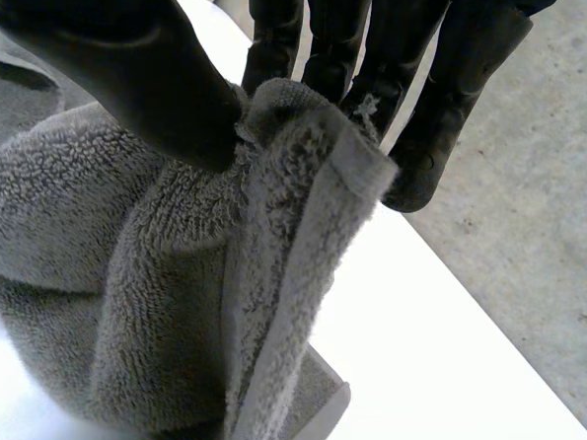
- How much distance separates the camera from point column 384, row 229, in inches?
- 24.3 in.
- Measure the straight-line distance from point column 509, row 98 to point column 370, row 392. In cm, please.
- 49.3 cm.
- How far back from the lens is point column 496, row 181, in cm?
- 61.7 cm.
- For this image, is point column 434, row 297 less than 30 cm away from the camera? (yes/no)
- No.
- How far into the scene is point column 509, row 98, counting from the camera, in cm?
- 59.4 cm.
